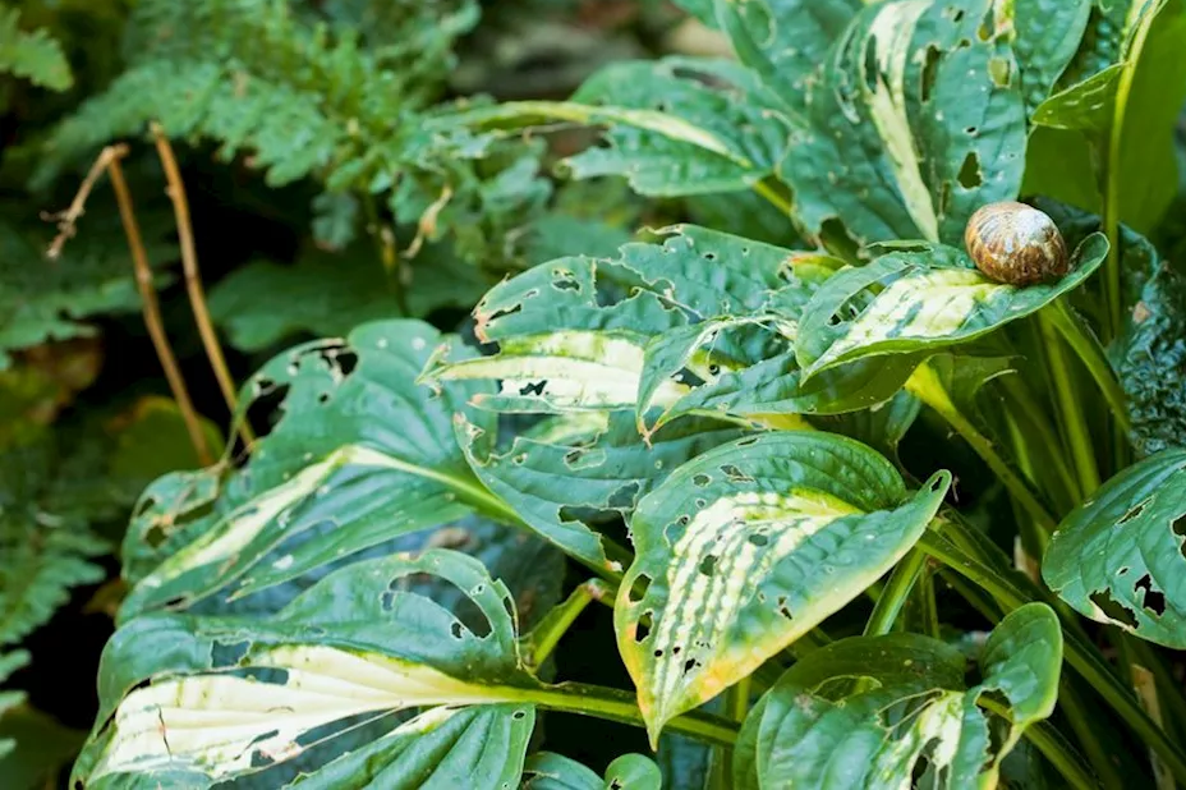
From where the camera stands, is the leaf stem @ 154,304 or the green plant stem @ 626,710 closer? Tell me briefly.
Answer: The green plant stem, I think.
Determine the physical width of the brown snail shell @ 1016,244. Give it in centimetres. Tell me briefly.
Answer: Around 2.9 cm across.
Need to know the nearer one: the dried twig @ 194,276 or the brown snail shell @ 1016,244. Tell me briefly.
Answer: Should be the brown snail shell.
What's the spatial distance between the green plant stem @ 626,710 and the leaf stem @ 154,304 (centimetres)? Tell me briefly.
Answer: About 41.2 cm, straight-line.
